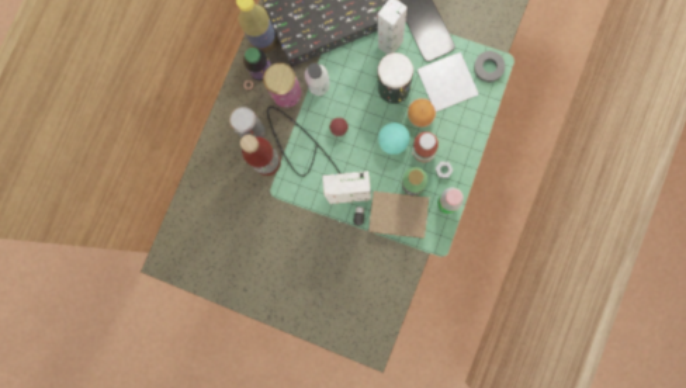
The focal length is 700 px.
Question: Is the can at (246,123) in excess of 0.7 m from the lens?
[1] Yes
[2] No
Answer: 1

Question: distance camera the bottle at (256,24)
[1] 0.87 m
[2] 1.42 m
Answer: 2

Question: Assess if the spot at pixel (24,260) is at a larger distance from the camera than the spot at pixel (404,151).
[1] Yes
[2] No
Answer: 1

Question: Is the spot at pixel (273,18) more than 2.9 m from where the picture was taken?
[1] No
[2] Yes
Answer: 1

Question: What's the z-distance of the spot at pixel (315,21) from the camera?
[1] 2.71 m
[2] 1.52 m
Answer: 2

